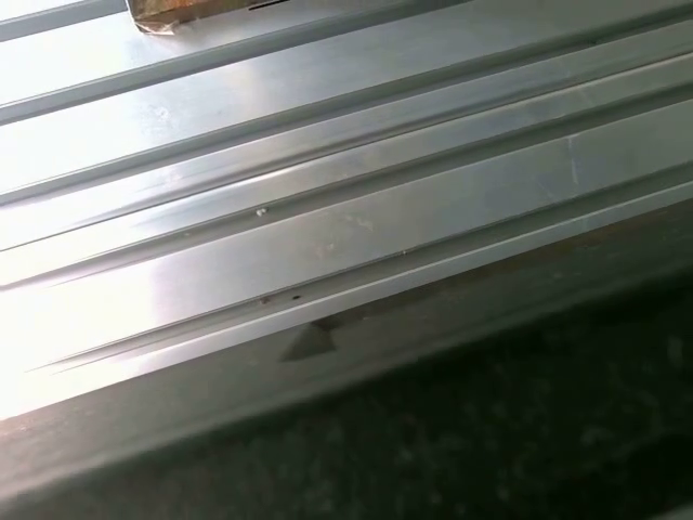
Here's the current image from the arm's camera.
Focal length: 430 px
Prompt: Where along the depth axis is the ribbed metal table near column 324, row 217, counting from the camera?
Response: 203 mm.

Prompt: Where along the depth axis is the spot at column 134, row 67, counting from the camera?
Response: 198 mm.

Prompt: Where along the depth axis is the spot at column 126, row 359, counting from the camera?
Response: 200 mm.

Prompt: Where along the depth axis is the spot at column 632, row 180, counting from the camera?
Response: 218 mm.

Prompt: Where along the depth axis is the spot at column 416, row 64, counting from the camera?
Response: 206 mm.

